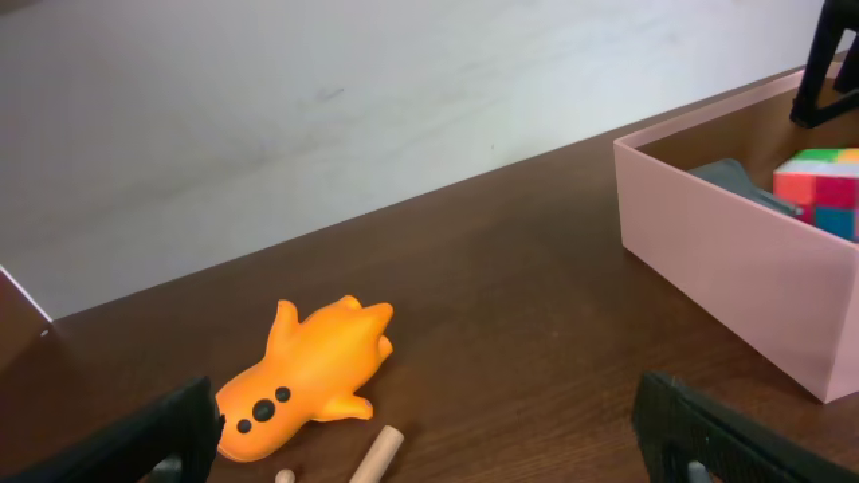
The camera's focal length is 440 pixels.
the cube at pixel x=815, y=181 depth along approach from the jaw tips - 225 millimeters
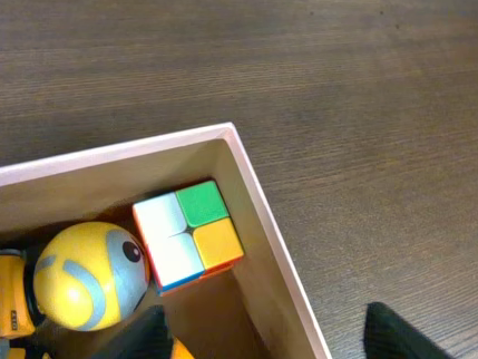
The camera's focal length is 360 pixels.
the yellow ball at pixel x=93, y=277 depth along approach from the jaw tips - 71 millimeters
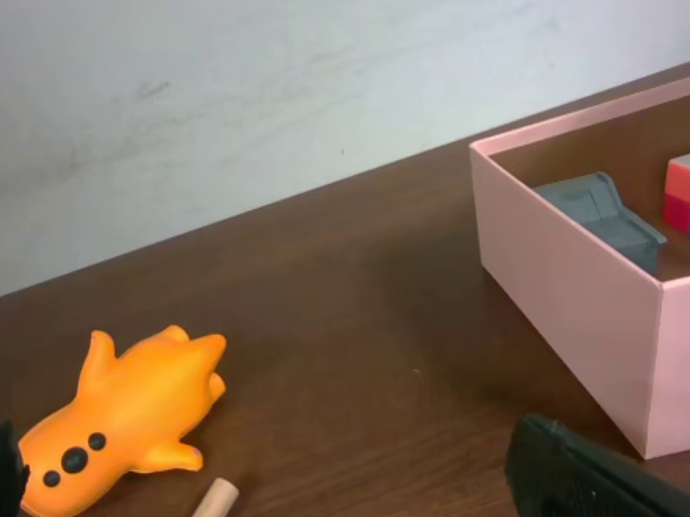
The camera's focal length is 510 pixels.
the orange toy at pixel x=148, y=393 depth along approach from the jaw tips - 172 millimeters
